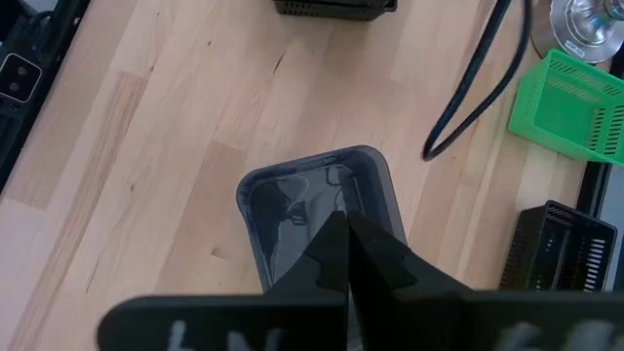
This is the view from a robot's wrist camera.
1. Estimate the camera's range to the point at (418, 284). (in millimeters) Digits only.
60
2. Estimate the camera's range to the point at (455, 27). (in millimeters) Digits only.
460
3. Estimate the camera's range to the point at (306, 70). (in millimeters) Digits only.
413
